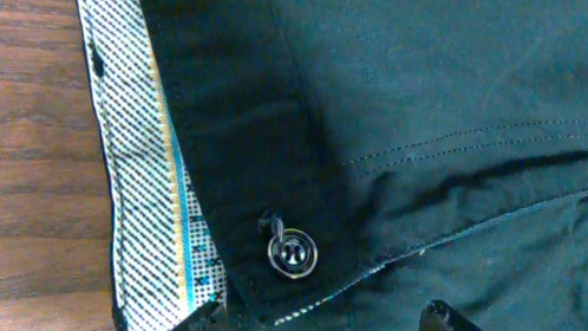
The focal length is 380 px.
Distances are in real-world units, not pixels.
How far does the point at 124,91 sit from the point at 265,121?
42 mm

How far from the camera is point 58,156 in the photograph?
0.116 meters

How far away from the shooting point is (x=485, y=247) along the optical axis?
143 millimetres

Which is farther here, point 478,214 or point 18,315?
point 478,214

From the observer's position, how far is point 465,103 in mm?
149

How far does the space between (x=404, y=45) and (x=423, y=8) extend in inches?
0.73

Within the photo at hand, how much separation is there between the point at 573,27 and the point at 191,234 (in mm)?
188

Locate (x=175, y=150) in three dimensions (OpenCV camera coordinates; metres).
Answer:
(-0.036, -0.004, 0.121)

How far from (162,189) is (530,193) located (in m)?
0.139

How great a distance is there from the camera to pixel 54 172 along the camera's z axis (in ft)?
0.379

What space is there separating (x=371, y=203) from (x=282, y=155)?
0.035 meters

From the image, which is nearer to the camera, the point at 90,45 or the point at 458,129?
the point at 90,45

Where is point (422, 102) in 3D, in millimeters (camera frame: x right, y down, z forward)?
(49, -24, 144)

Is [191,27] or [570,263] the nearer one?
[191,27]

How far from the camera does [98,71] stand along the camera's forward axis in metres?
0.117

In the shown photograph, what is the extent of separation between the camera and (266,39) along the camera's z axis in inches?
5.05

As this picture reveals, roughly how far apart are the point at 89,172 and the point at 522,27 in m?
0.176

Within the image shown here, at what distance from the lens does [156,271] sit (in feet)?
0.378

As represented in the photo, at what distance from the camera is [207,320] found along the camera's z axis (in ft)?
0.264

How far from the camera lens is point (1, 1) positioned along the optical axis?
0.116 meters

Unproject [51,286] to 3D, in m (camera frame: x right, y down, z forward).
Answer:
(-0.069, 0.035, 0.112)
